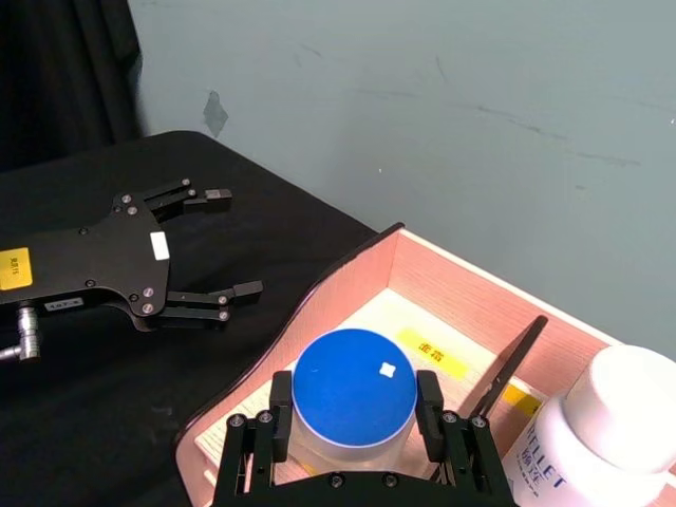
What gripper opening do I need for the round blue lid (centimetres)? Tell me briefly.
Best guess: 4.5 centimeters.

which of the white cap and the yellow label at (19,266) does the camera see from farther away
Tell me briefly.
The yellow label is more distant.

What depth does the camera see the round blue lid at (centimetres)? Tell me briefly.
Approximately 15.0 centimeters.

